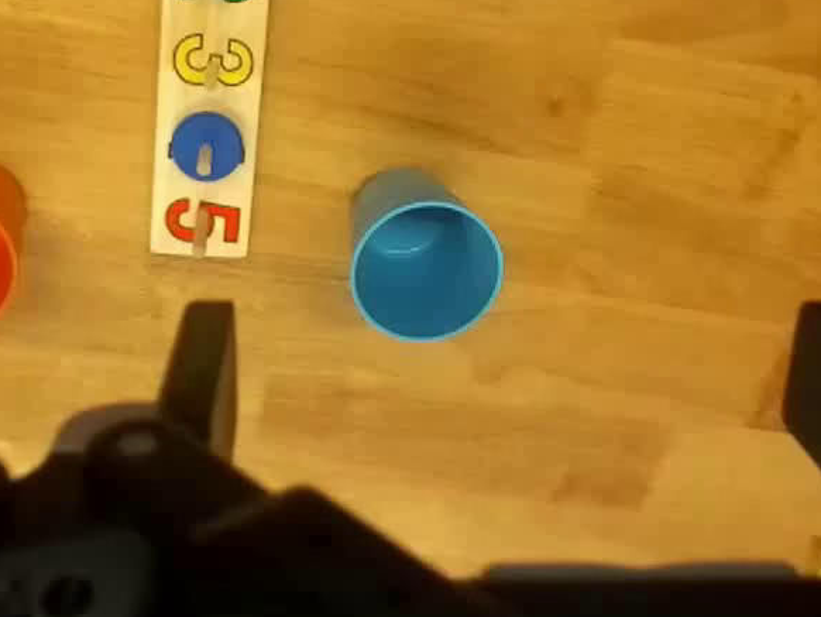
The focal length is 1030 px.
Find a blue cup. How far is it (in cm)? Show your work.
Position in the image: (422, 242)
Edge pixels: (426, 172), (426, 340)
Size in pixels = 340 - 172 = 168 px
Real size: about 9.1 cm
Distance = focal length * real size / size in pixels = 1030 * 9.1 / 168 = 55.8 cm
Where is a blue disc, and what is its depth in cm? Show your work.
Position in the image: (202, 132)
Edge pixels: (182, 171), (232, 121)
Size in pixels = sqrt((232 - 182)^2 + (171 - 121)^2) = 71 px
Real size: about 3.9 cm
Distance = focal length * real size / size in pixels = 1030 * 3.9 / 71 = 56.6 cm
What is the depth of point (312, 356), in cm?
62.4
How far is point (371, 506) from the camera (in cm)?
66.8
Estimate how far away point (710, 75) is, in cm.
57.7
